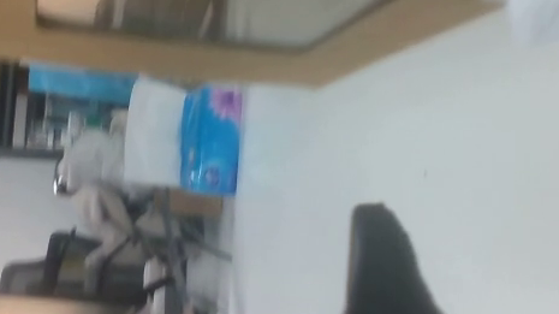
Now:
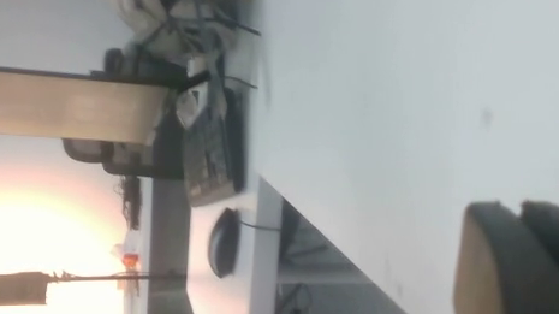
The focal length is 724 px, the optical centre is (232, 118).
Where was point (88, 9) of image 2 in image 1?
[34, 186]
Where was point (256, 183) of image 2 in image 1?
out of view
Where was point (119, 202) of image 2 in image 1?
out of view
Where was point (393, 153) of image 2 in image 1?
out of view
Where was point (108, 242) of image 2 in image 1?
out of view
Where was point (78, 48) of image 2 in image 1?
[21, 226]
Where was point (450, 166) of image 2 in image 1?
out of view
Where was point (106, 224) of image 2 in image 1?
out of view
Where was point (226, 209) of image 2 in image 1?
out of view
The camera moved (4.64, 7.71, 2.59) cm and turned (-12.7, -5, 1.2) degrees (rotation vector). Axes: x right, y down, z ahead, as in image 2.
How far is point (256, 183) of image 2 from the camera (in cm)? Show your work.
Match in image 1: out of view, so can't triangulate
Depth ≈ 97.0 cm
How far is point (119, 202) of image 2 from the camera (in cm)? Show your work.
Match in image 1: out of view, so can't triangulate
Depth ≈ 319.5 cm
